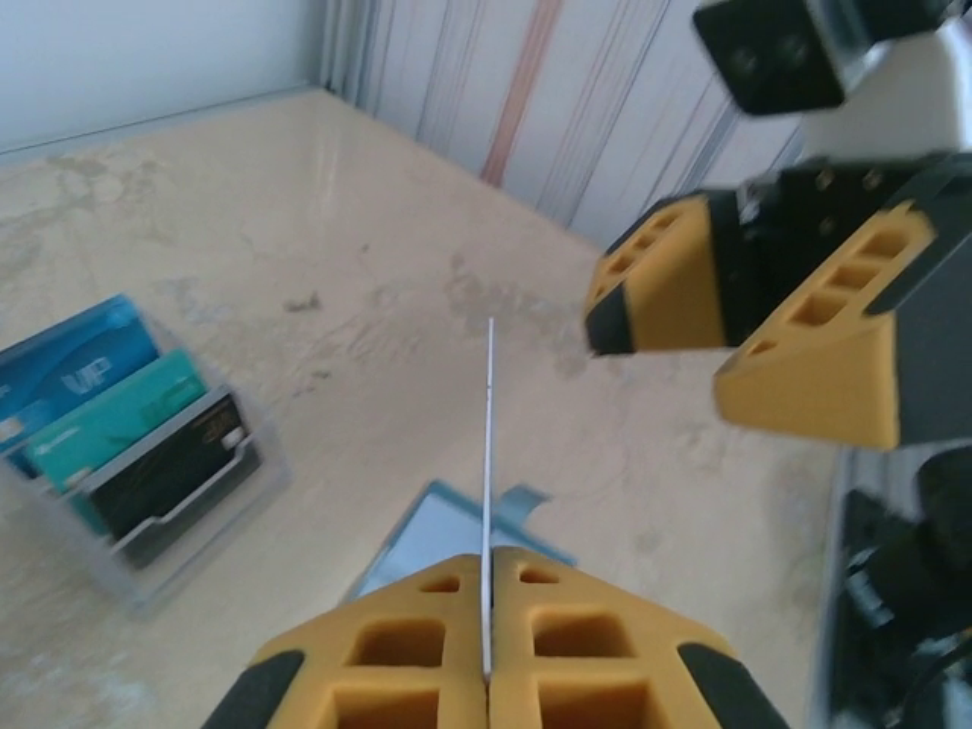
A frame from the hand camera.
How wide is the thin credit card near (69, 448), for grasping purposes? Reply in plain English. The thin credit card near (69, 448): about 2.9 centimeters.
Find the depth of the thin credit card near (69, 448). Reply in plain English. It's about 27.8 centimeters away.
